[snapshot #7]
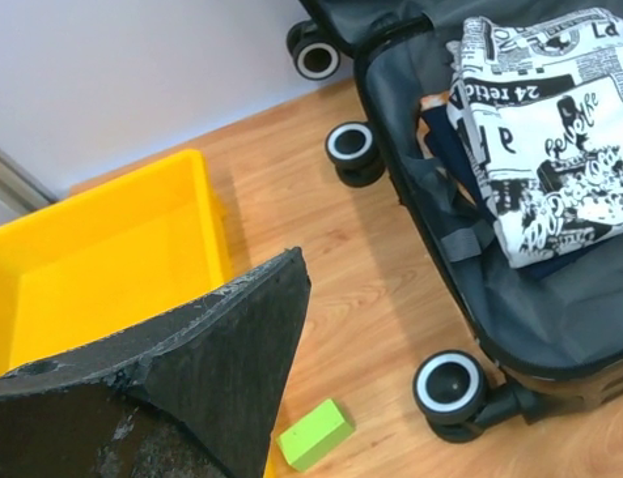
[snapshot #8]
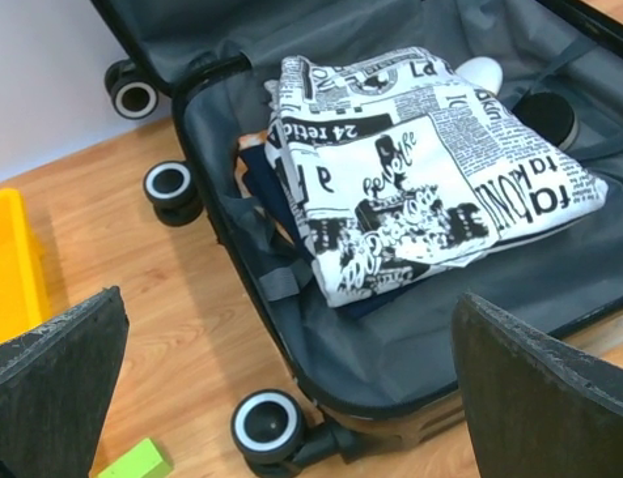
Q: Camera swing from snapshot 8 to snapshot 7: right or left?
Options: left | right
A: left
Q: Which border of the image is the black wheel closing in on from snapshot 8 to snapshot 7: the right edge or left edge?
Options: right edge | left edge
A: right edge
